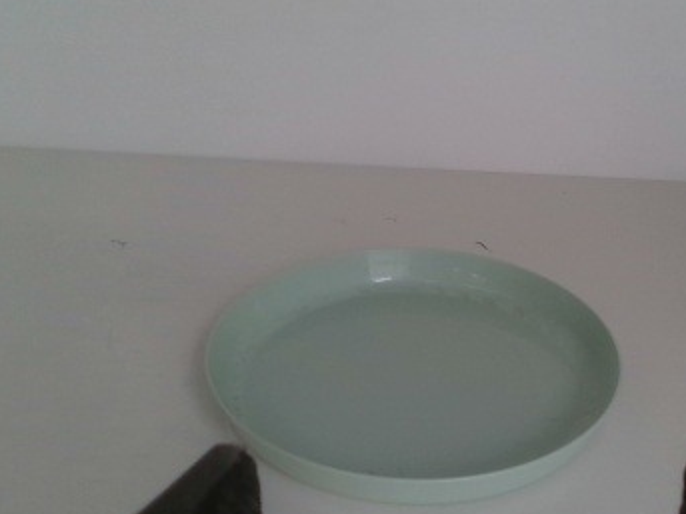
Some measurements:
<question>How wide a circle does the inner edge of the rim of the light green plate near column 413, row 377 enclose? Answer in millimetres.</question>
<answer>180</answer>
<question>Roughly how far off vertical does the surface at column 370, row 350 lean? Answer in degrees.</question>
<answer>89</answer>
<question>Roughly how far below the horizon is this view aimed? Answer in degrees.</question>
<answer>28</answer>
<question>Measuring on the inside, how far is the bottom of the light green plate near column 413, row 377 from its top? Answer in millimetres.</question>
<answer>17</answer>
